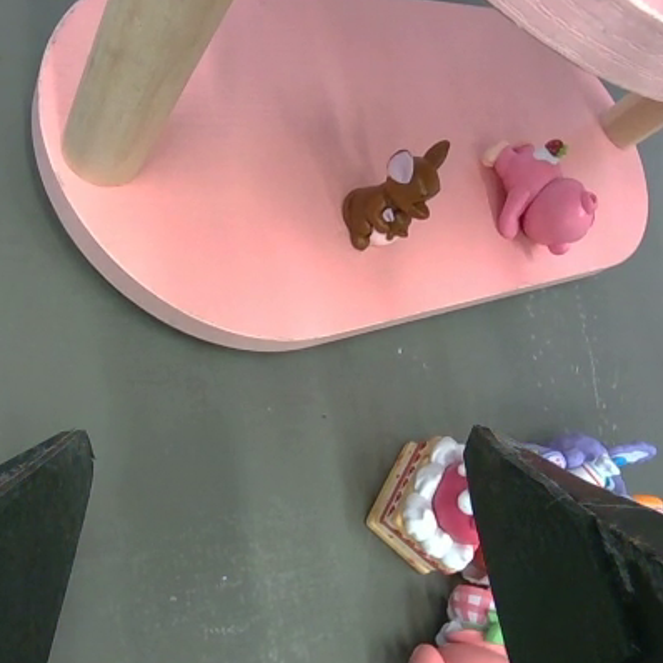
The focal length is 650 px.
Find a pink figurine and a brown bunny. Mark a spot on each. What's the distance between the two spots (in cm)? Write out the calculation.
Pink figurine: at (547, 204), depth ~ 32.7 cm
Brown bunny: at (383, 210), depth ~ 27.3 cm
Gap across the image ~ 9.4 cm
Depth gap = 32.7 - 27.3 = 5.4 cm
Straight-line distance = sqrt(gap across the image**2 + depth gap**2) = sqrt(9.4**2 + 5.4**2) = 10.8 cm
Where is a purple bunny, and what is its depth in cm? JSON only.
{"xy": [598, 462], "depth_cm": 30.5}
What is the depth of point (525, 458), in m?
0.12
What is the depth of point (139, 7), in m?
0.17
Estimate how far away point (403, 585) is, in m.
0.28
